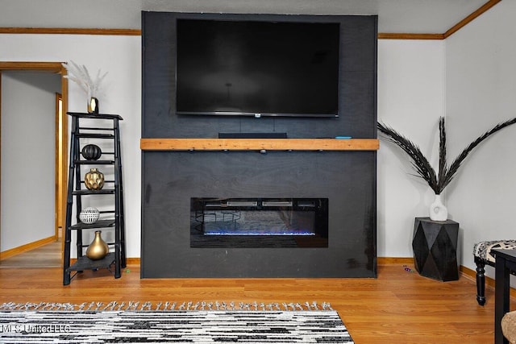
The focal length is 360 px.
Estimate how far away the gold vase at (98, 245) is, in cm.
310.4
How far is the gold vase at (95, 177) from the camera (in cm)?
306.9
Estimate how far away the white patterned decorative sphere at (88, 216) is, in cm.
305.1
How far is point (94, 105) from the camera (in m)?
3.11
